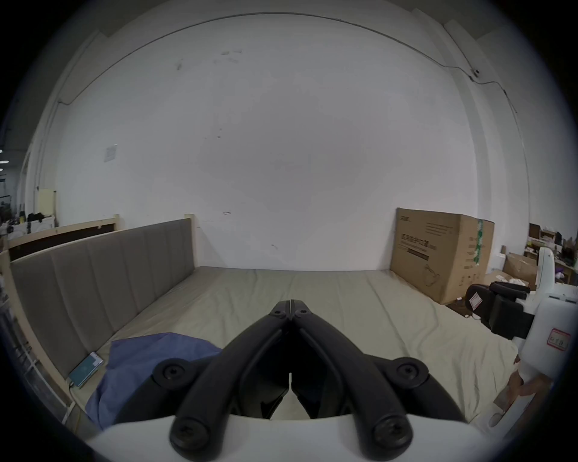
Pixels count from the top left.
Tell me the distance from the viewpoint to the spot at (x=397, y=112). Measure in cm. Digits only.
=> 100.8
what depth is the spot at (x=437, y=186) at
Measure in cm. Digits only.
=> 111.7
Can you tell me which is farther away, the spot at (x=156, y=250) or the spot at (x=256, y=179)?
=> spot at (x=256, y=179)
